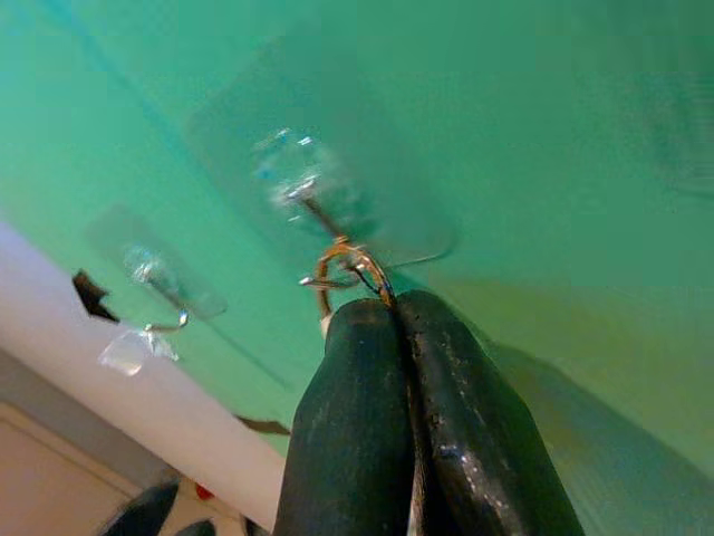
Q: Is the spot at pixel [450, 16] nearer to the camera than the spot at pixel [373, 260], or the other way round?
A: The spot at pixel [450, 16].
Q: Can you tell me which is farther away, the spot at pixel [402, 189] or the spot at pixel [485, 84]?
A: The spot at pixel [402, 189].
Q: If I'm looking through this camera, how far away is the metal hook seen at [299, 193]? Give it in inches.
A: 4.2 inches.
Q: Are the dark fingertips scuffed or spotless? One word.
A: Scuffed
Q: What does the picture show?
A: A black two-fingered gripper holds a small metal ring at a metal hook on a clear adhesive pad stuck to a green surface, with another similar hook to the left.
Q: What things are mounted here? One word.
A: Hooks
